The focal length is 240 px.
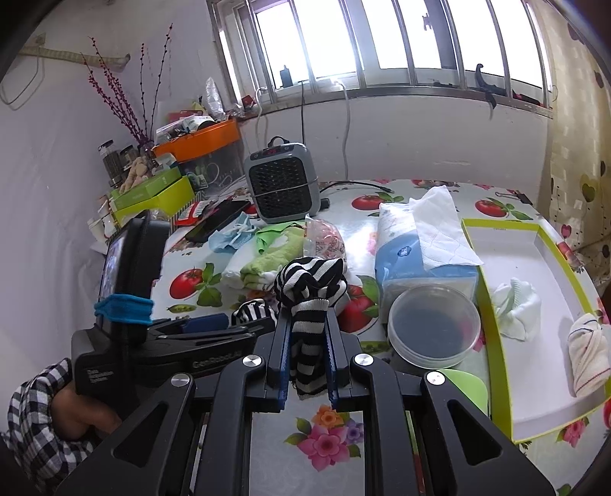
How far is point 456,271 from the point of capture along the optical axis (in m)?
0.157

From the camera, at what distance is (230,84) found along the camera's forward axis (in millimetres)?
597

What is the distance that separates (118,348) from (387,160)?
67.1cm

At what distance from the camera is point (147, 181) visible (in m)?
0.547

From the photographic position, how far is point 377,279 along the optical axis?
0.200 metres

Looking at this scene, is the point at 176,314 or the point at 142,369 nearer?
the point at 142,369

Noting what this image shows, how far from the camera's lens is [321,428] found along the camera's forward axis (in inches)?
5.70

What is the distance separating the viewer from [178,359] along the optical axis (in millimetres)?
104

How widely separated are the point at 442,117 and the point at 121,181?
1161 mm

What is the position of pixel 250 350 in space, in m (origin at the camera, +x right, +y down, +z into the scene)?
(-0.036, 0.062, 0.144)

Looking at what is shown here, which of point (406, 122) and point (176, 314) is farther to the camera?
point (406, 122)

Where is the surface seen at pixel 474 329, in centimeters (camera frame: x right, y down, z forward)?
(11.4, 4.9, 12.1)

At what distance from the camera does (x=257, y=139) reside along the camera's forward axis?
2.284 feet

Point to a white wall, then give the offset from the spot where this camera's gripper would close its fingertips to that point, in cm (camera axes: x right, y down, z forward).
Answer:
[420,137], offset (30.4, -34.6, 37.4)

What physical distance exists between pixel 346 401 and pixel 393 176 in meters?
0.649

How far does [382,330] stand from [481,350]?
0.335 ft

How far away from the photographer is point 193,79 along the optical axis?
0.592 m

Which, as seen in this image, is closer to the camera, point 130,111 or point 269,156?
point 269,156

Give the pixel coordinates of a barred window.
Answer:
(382,42)
